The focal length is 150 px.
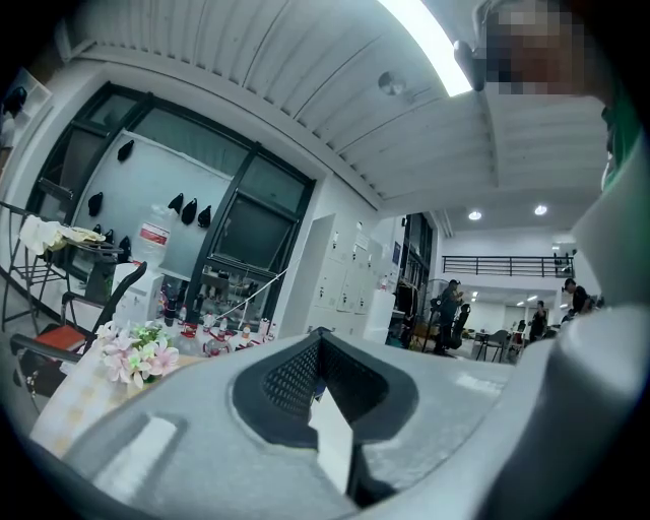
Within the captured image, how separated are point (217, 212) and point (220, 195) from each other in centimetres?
26.3

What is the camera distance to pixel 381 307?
1903 millimetres

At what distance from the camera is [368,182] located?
2.318 metres

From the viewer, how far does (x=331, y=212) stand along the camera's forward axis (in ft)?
6.625

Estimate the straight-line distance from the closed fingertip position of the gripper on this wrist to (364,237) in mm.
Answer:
1697

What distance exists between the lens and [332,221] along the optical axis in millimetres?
1471

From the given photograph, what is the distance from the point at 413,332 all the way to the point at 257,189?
13.840ft

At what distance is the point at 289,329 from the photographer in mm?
1407

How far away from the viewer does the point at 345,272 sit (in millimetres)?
1531

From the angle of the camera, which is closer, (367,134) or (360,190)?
(367,134)

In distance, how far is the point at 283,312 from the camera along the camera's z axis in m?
1.609

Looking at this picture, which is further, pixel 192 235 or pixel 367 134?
pixel 367 134

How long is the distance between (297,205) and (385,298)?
181.3 cm

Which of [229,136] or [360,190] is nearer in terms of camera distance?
[229,136]

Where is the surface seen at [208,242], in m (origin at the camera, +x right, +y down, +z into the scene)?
(-1.135, -0.158, 1.348)

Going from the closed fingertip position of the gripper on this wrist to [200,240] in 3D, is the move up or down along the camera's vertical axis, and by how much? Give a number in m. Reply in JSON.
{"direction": "up", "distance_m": 0.241}

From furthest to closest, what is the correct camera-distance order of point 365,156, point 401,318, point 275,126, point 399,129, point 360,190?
point 401,318, point 360,190, point 365,156, point 275,126, point 399,129

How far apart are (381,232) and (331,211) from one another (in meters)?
1.243

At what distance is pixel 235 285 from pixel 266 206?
1024 millimetres

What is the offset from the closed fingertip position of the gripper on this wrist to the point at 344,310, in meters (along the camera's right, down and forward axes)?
(0.236, 0.491, 1.423)

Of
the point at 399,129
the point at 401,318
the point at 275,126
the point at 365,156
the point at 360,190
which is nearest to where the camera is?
the point at 399,129

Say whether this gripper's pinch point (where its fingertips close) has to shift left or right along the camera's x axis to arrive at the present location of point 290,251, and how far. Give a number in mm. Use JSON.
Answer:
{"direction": "left", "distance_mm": 392}

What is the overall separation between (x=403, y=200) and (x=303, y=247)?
1888mm

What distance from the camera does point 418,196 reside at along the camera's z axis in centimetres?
211.8

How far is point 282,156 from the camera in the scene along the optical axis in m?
1.814

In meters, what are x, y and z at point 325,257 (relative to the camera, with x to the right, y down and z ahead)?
(0.038, -0.004, 1.384)

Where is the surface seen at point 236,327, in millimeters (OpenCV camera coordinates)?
(-981, 806, 1554)
